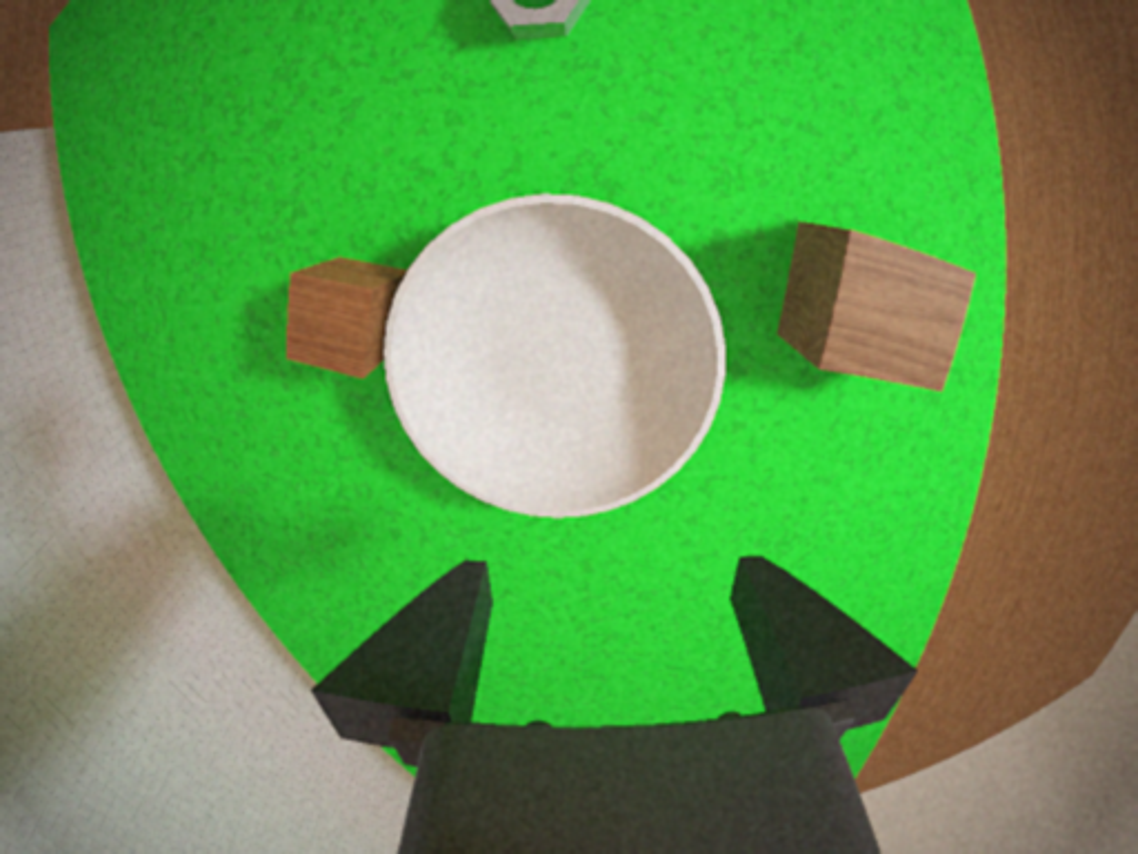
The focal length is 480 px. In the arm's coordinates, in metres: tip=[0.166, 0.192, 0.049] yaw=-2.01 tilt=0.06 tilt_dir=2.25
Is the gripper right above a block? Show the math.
Block: at (341, 314)
Where the gripper would land: (605, 404)
Offset right in the picture ≈ -0.110 m
Offset up in the picture ≈ 0.060 m
Picture right, in the arm's axes = (cos(yaw), sin(yaw)) = (cos(-2.01), sin(-2.01)) = (-0.425, -0.905)
Picture up, in the arm's axes = (-sin(yaw), cos(yaw)) = (0.905, -0.425)
Move = offset right × picture right + offset up × picture up = -0.110 × (-0.425, -0.905) + 0.060 × (0.905, -0.425) = (0.101, 0.074) m
Goal = tip + move = (0.166, 0.192) + (0.101, 0.074) = (0.267, 0.266) m
Distance to move = √(0.101² + 0.074²) = 0.125 m
Lined up (within 0.02 m)? 0.125 ≥ 0.02, so no
